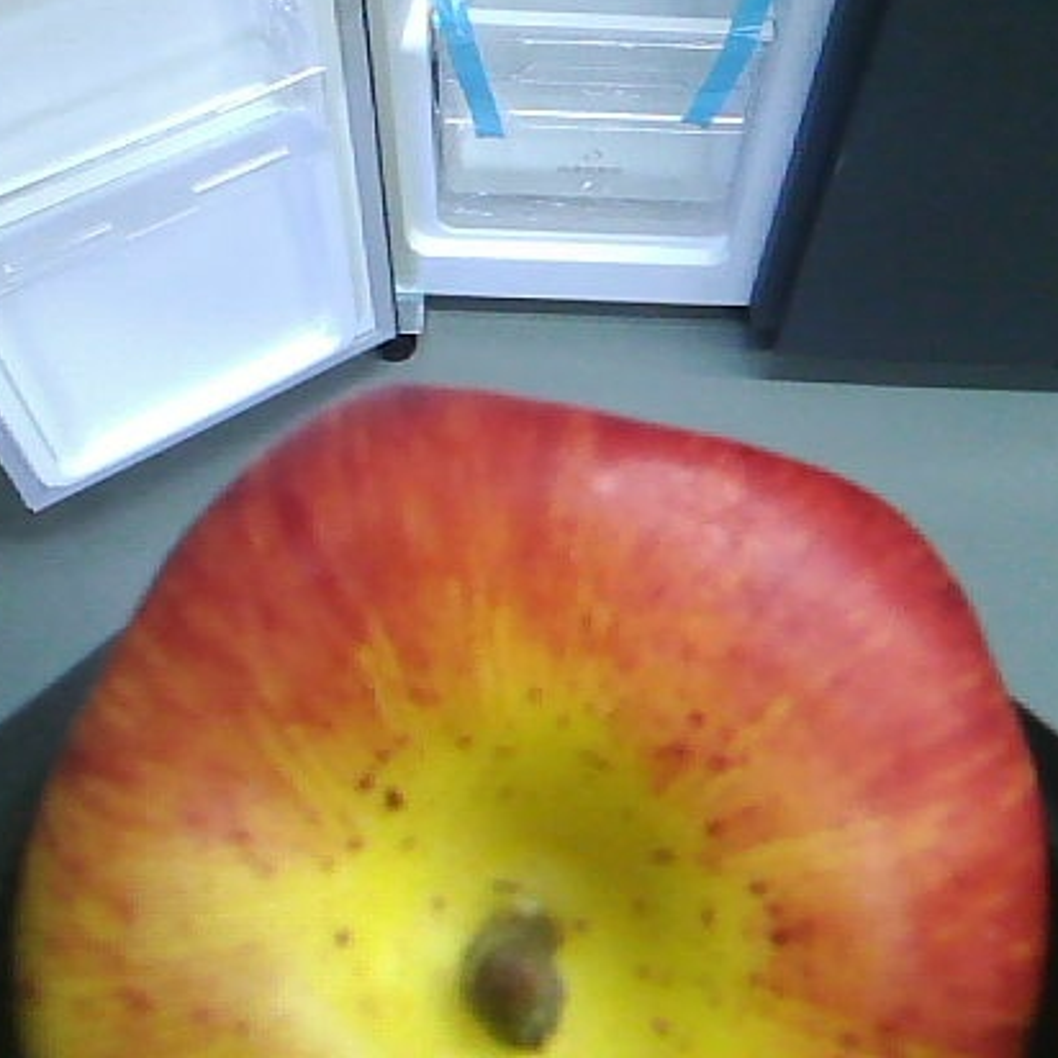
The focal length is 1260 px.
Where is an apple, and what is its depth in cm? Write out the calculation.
Location: (537, 753)
Opposite edges: (75, 722), (1018, 722)
Apparent size = 1018 - 75 = 943 px
Real size ≈ 6.5 cm
Depth = focal length * real size / apparent size = 1260 * 6.5 / 943 = 8.7 cm
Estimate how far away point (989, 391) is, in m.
1.313
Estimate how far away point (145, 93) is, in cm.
87.1
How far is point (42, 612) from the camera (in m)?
1.151
